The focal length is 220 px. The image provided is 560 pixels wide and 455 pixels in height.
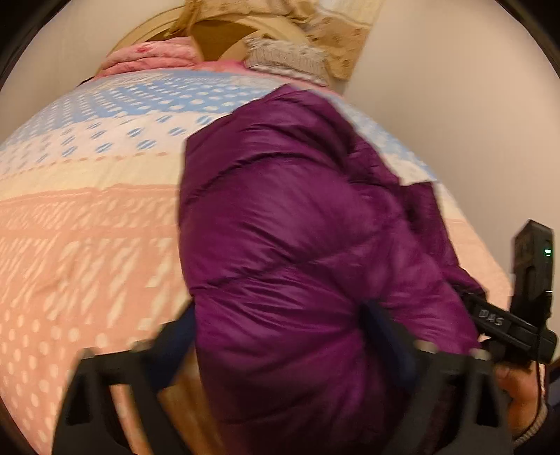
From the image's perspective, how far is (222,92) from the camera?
19.48 inches

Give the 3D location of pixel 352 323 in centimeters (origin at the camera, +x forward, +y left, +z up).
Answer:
(9.8, -3.5, -4.2)

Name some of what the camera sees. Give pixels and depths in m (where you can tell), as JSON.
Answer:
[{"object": "striped pillow", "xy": [287, 60], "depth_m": 1.028}, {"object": "purple puffer jacket", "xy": [298, 228]}, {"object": "folded pink blanket", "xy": [151, 58]}, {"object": "quilt", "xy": [88, 245]}]

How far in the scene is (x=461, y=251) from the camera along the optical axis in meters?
0.301

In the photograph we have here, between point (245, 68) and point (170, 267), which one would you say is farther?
point (245, 68)

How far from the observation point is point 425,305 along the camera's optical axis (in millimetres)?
109

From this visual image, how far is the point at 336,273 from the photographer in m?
0.103

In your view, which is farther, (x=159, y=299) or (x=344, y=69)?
(x=344, y=69)

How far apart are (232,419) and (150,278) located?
106 mm

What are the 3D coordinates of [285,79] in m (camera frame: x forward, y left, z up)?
(0.983, -0.021, 0.927)

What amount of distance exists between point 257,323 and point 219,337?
0.058 ft

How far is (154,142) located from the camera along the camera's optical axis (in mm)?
258

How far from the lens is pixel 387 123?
160.7cm

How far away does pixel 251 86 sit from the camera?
63.2 centimetres

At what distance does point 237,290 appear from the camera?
0.303ft

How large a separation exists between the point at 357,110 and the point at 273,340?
115.2 cm

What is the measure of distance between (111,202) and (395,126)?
2.044m

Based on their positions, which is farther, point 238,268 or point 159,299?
point 159,299
